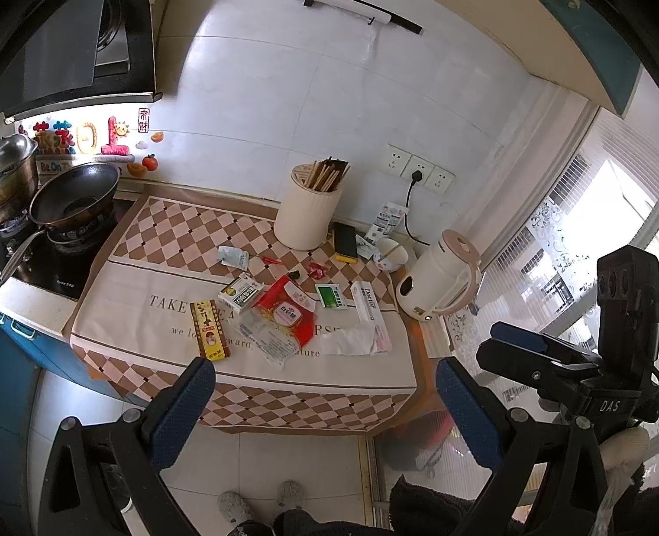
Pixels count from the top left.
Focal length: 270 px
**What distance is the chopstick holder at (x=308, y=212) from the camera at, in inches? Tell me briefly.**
Roughly 25.9 inches from the viewpoint.

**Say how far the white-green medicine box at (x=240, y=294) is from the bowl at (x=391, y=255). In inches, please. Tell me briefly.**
Just about 18.4 inches.

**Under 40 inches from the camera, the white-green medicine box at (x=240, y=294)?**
yes

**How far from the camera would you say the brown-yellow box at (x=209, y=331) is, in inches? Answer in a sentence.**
The camera is 19.0 inches from the brown-yellow box at (x=209, y=331).

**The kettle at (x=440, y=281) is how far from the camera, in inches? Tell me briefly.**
Roughly 24.9 inches.

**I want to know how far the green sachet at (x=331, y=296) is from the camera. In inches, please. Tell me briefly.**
Looks like 26.7 inches.

